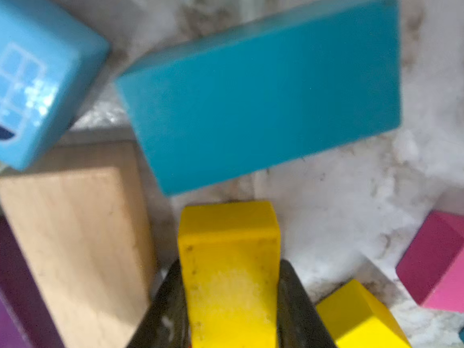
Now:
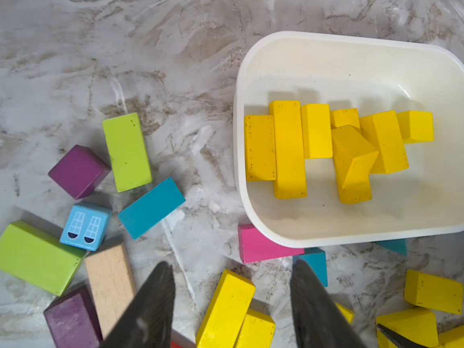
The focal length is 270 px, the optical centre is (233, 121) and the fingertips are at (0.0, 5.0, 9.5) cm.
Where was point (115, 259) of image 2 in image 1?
[97, 205]
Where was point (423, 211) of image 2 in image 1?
out of view
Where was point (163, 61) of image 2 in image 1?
out of view
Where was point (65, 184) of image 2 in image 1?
out of view
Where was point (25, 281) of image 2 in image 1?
out of view
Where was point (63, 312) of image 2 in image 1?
out of view
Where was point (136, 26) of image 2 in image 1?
out of view
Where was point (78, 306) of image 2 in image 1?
out of view
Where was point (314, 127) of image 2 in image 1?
out of view
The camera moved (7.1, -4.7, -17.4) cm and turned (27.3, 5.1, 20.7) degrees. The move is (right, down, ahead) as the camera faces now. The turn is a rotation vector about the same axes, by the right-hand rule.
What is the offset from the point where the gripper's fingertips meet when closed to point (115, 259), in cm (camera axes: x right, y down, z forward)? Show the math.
Same point in image 1: (97, 205)
Lens distortion: small
Without the rotation = (97, 205) rotated by (-27.3, -5.1, -20.7) degrees = (88, 478)
Disparity in y = 478 - 259 = 219 px
Pixels from centre = 478 - 121 = 357 px
Depth = (focal length · move down - pixels from centre · move ahead) / disparity = (270 · (-4.7) - 357 · (-17.4)) / 219 = (-1269 - (-6211.8)) / 219 = 4942.8 / 219 = 22.6 cm
Right of the camera ≈ -9.9 cm
Down from the camera ≈ 10.8 cm
Offset = (right, down, depth) - fingertips = (-9.9, 10.8, 22.6) - (0.0, 5.0, 9.5) = (-9.9, 5.8, 13.1) cm
Between the fingers? no
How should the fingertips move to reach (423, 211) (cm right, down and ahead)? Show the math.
Same point in image 1: out of view, so can't triangulate
Estimated depth ≈ 26.6 cm
Right of the camera ≈ 18.7 cm
Down from the camera ≈ 8.2 cm
Offset = (right, down, depth) - fingertips = (18.7, 8.2, 26.6) - (0.0, 5.0, 9.5) = (18.7, 3.2, 17.1) cm
Between the fingers? no
